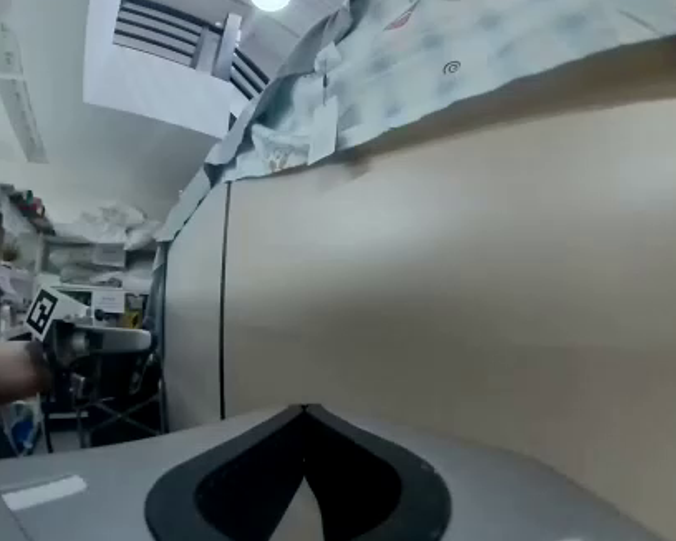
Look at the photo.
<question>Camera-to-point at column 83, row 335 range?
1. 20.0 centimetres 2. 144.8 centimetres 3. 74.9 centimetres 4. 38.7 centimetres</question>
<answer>1.</answer>
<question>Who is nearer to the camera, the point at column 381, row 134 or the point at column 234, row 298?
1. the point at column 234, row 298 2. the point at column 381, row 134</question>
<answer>2.</answer>
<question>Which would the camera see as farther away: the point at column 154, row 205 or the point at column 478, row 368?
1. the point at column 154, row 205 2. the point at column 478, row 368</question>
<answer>1.</answer>
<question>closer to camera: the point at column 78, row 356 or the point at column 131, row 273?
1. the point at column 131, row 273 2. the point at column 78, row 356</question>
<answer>2.</answer>
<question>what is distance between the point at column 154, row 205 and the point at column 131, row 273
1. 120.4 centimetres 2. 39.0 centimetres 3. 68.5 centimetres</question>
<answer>3.</answer>
